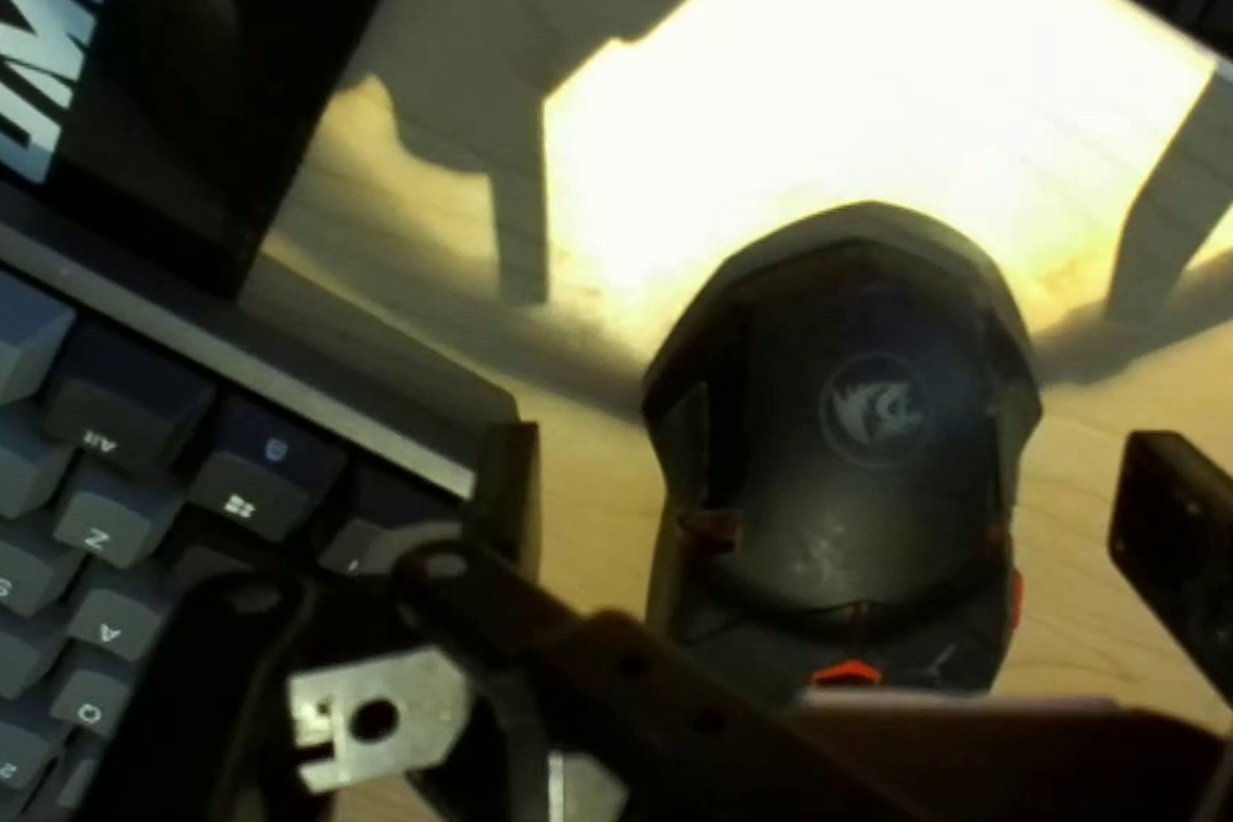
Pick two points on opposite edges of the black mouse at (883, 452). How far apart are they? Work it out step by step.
Physical size ~ 5.9 cm
Opposite edges: (659, 457), (1020, 449)
Apparent size = sqrt((1020 - 659)**2 + (457 - 449)**2) = 361 px
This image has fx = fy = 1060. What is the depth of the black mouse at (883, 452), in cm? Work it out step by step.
Depth = focal length * physical size / apparent size = 1060 * 5.9 / 361 = 17.3 cm
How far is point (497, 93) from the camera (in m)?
0.172
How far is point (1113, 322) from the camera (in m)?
0.192
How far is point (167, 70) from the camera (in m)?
0.167
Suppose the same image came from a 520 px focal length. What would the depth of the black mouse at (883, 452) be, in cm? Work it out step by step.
Depth = focal length * physical size / apparent size = 520 * 5.9 / 361 = 8.5 cm
